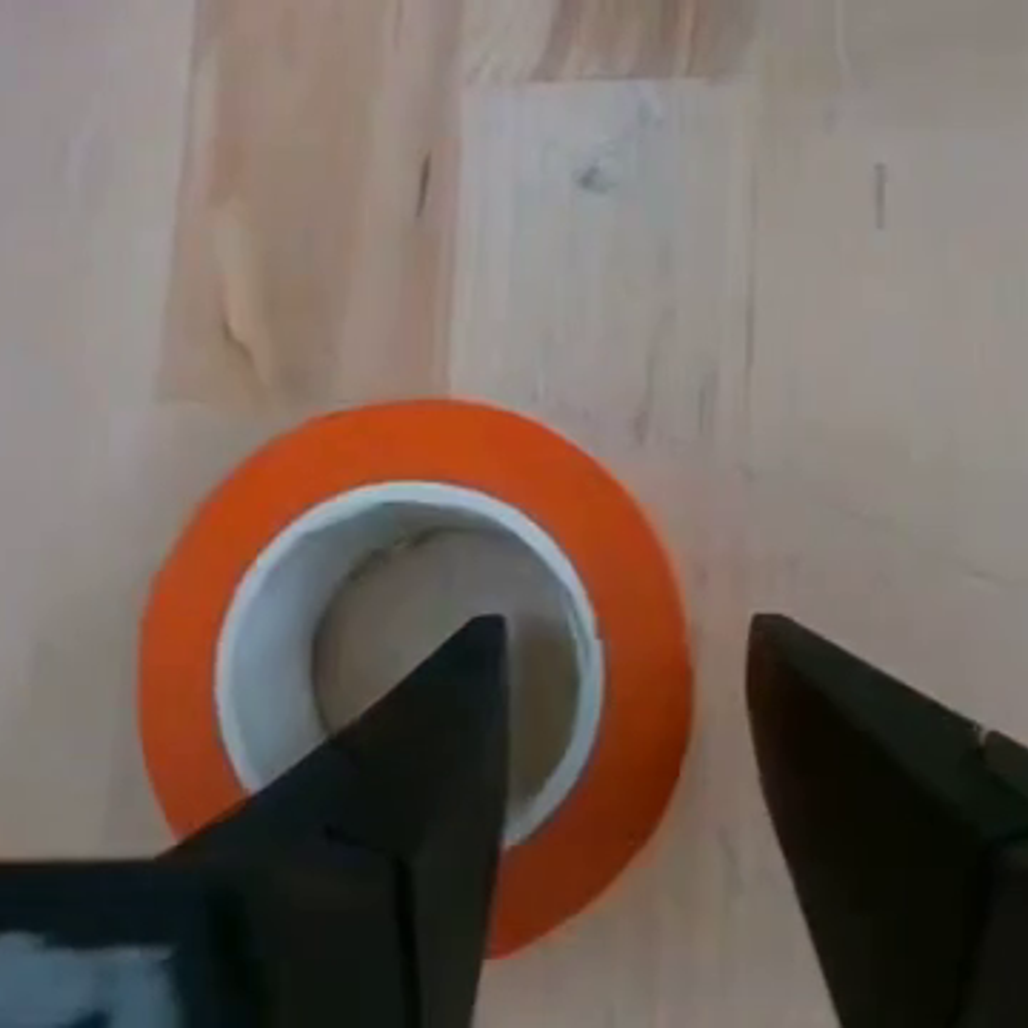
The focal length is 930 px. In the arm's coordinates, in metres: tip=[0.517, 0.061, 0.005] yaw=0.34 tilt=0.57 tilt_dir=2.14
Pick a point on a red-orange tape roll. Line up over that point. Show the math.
Red-orange tape roll: pixel (224, 658)
Where the gripper would land: (649, 671)
Offset right in the picture ≈ -0.042 m
Offset up in the picture ≈ 0.001 m
Picture right, in the arm's axes = (cos(yaw), sin(yaw)) = (cos(0.34), sin(0.34)) = (0.943, 0.333)
Picture up, in the arm's axes = (-sin(yaw), cos(yaw)) = (-0.333, 0.943)
Move = offset right * picture right + offset up * picture up = -0.042 * (0.943, 0.333) + 0.001 * (-0.333, 0.943) = (-0.040, -0.013) m
Target = tip + move = (0.517, 0.061) + (-0.040, -0.013) = (0.477, 0.048) m
Distance to move = sqrt((-0.040)^2 + (-0.013)^2) = 0.042 m
Already lined up (within 0.02 m)? 0.042 >= 0.02, so no
